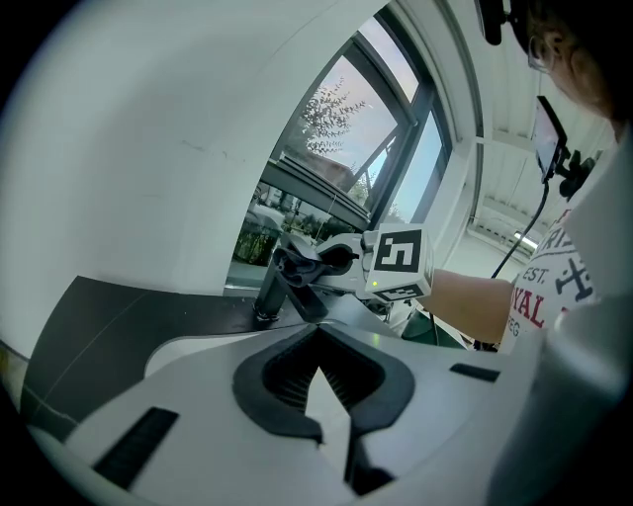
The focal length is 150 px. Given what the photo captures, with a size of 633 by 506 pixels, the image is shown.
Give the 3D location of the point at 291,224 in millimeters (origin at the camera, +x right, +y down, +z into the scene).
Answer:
(-140, -140, 793)

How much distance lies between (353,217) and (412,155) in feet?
2.122

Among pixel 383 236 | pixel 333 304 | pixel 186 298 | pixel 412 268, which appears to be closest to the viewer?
pixel 412 268

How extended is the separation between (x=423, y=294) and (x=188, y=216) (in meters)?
0.377

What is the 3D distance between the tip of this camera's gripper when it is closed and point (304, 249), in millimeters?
143

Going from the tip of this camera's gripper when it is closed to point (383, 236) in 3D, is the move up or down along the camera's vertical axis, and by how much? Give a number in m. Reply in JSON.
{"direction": "up", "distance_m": 0.071}

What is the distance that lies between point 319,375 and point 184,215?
0.388m

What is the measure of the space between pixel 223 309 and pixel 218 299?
1.16 inches

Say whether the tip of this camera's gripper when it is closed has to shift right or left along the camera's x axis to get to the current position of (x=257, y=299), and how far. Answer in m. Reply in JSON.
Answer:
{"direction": "left", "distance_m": 0.139}

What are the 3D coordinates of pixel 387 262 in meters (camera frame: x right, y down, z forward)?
(0.080, 0.013, 0.162)

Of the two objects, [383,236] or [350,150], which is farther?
[350,150]

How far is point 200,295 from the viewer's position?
263mm

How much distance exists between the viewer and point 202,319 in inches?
8.60

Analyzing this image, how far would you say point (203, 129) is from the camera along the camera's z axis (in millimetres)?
166

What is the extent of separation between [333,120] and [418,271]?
77.2 centimetres

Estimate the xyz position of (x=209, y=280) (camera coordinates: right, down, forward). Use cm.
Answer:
(-23.4, 6.4, 28.1)

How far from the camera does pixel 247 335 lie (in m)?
0.244

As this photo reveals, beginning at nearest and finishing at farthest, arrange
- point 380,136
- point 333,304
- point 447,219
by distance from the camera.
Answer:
point 333,304, point 380,136, point 447,219

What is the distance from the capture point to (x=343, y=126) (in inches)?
23.98

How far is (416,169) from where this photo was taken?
114.0 cm

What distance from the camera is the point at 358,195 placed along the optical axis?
85.8 centimetres

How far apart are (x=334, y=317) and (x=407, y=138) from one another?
120.8cm

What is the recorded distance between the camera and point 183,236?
21.9cm

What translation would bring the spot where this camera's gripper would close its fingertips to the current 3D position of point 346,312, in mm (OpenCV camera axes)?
(93, 161, 376)

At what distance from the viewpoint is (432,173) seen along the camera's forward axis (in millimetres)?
1359

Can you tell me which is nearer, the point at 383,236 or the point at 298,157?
the point at 383,236
